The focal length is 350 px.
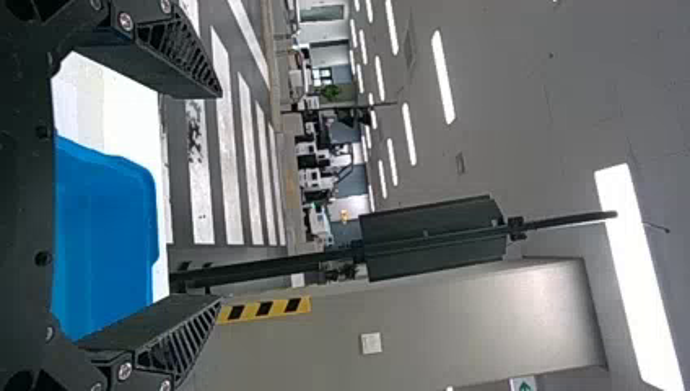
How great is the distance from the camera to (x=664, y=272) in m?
1.804

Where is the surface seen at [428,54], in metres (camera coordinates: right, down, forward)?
(1.184, -2.109, 5.334)

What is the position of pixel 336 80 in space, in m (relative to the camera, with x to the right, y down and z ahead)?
(-0.330, -2.584, 8.060)

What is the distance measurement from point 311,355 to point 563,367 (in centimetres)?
166.0

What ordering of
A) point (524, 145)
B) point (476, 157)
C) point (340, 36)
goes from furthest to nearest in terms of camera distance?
point (340, 36) > point (476, 157) > point (524, 145)

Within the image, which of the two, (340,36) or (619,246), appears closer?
(619,246)

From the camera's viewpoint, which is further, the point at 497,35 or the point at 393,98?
the point at 393,98

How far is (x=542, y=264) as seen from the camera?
2427 millimetres

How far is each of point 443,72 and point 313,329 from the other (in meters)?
3.759

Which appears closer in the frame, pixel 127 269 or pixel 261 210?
pixel 127 269

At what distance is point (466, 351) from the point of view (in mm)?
2315

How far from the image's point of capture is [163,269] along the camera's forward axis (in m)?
0.606

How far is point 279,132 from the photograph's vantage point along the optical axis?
7.142m

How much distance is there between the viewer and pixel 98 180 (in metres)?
0.418

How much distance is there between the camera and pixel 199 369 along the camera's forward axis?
89.95 inches

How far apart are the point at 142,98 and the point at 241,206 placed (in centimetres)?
345.7

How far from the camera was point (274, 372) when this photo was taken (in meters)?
2.287

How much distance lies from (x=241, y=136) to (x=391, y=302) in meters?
2.914

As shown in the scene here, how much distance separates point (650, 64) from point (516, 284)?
1.453 metres

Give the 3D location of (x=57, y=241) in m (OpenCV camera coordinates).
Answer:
(-0.337, 0.055, 0.403)

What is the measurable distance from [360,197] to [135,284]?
8.601 metres

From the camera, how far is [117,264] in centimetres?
43.5

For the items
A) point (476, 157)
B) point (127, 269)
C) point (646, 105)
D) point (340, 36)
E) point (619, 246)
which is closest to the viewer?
point (127, 269)
